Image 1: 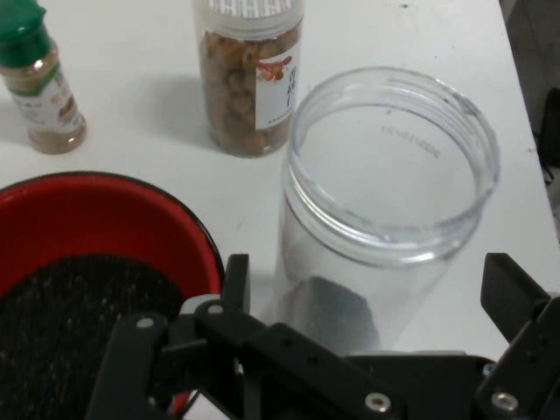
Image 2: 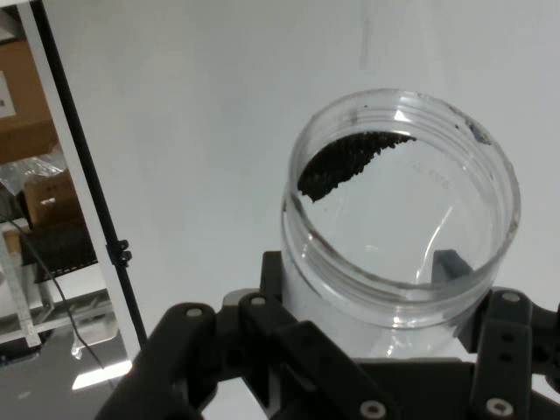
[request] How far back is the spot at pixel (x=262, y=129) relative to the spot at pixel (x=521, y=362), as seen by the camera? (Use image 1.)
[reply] Approx. 9.6 inches
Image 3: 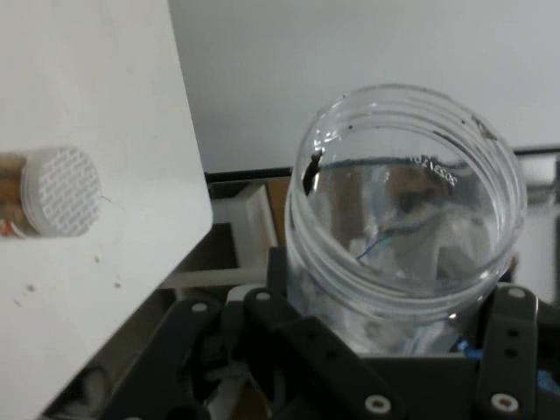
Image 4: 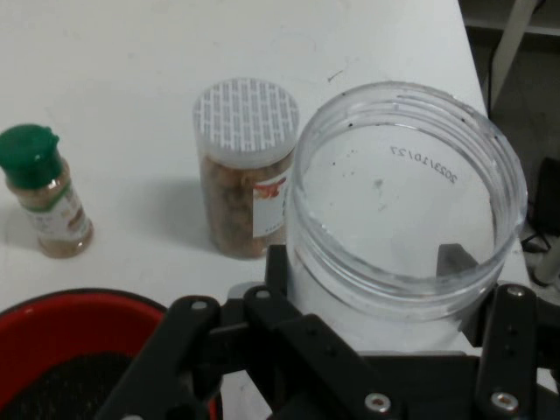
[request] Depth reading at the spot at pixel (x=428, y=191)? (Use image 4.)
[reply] Approx. 7.2 inches
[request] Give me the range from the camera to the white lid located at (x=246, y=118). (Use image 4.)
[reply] Approx. 12.4 inches
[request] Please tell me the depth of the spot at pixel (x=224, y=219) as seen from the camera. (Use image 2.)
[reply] Approx. 41.4 inches
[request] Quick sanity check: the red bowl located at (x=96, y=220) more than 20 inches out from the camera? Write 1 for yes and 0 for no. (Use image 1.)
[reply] 0
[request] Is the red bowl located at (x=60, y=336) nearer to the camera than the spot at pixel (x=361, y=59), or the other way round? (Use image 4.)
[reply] The red bowl located at (x=60, y=336)
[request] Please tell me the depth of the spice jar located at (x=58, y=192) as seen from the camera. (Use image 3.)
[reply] Approx. 14.3 inches
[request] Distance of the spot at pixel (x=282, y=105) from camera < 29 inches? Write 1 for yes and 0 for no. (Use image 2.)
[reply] 0
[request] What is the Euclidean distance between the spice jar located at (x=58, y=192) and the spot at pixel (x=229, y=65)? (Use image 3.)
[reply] Approx. 31.9 inches
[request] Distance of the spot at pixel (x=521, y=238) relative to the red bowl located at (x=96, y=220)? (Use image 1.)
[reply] Approx. 10.4 inches
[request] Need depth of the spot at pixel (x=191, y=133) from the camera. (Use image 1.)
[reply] Approx. 15.1 inches
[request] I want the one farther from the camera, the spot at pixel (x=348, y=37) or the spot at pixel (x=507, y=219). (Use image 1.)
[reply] The spot at pixel (x=348, y=37)
